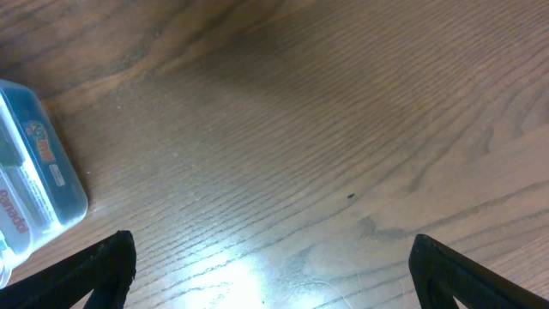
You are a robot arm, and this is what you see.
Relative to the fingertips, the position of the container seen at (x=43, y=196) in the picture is higher.
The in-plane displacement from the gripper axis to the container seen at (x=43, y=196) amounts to 15.3 cm left and 3.1 cm down.
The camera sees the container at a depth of 18.3 cm.
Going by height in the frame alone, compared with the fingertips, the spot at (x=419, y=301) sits lower.
